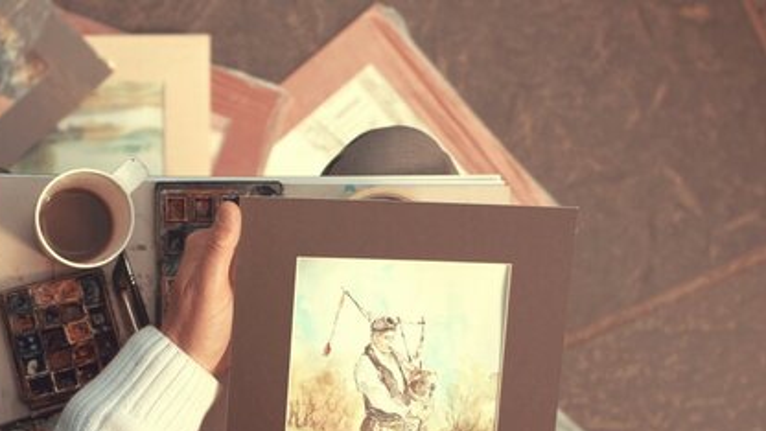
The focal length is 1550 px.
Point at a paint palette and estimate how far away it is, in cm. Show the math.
Position in the image: (59, 336)
Opposite edges: (37, 409), (80, 273)
Span in pixels = sqrt((80 - 37)**2 + (409 - 273)**2) = 143 px
Real span ~ 11.2 cm
Depth = focal length * real span / span in pixels = 1550 * 11.2 / 143 = 121.4 cm
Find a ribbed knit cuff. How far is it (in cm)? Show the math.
Position in the image: (155, 385)
Opposite edges: (107, 367), (208, 407)
Span in pixels = sqrt((208 - 107)**2 + (407 - 367)**2) = 109 px
Real span ~ 8.0 cm
Depth = focal length * real span / span in pixels = 1550 * 8.0 / 109 = 113.8 cm
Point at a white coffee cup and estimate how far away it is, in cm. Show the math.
Position in the image: (87, 214)
Opposite edges: (46, 253), (142, 164)
Span in pixels = sqrt((142 - 46)**2 + (253 - 164)**2) = 131 px
Real span ~ 10.2 cm
Depth = focal length * real span / span in pixels = 1550 * 10.2 / 131 = 120.7 cm
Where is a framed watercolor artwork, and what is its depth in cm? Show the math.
Position in the image: (398, 332)
Opposite edges: (232, 347), (564, 325)
Span in pixels = sqrt((564 - 232)**2 + (347 - 325)**2) = 333 px
Real span ~ 24.5 cm
Depth = focal length * real span / span in pixels = 1550 * 24.5 / 333 = 114.0 cm
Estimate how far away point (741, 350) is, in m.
1.775
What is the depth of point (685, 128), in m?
1.766
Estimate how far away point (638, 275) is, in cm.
176.3
